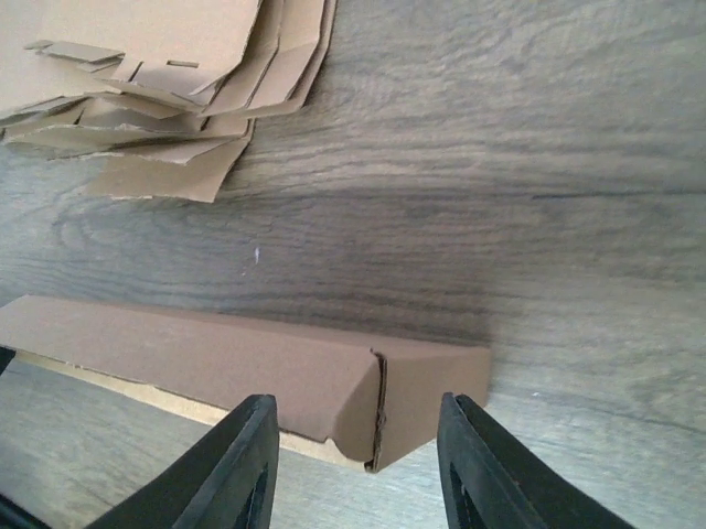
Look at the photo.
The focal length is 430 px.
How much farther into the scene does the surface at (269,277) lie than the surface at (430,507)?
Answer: 0.08 m
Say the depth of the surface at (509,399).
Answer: 0.22 m
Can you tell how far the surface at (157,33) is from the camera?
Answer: 0.40 m
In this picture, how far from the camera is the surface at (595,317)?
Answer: 0.20 m
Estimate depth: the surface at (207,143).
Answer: 0.32 m
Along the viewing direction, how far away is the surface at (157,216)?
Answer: 0.38 m
